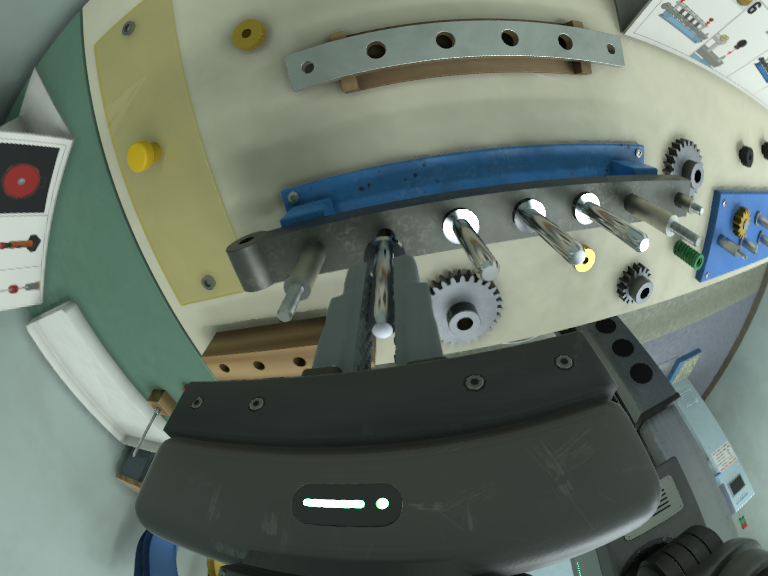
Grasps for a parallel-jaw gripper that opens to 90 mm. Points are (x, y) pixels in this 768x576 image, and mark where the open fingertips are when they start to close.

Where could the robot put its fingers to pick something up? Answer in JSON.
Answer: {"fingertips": [[146, 121], [164, 181]]}

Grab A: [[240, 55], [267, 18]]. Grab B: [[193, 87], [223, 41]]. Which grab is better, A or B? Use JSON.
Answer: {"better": "A", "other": "misses"}

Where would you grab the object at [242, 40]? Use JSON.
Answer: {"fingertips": [[237, 60], [271, 13]]}

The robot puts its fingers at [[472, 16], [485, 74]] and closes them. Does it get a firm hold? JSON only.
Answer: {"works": true}

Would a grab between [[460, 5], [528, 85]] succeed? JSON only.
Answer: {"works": true}

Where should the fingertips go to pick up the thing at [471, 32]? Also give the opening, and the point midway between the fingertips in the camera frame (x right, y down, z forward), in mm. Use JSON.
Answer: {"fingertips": [[464, 16], [477, 74]], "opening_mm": 53, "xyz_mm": [68, -189, 169]}

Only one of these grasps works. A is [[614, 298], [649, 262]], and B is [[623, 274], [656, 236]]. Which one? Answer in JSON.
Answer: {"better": "A", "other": "slips"}

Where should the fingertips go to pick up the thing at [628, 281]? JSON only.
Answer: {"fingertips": [[622, 308], [645, 257]]}

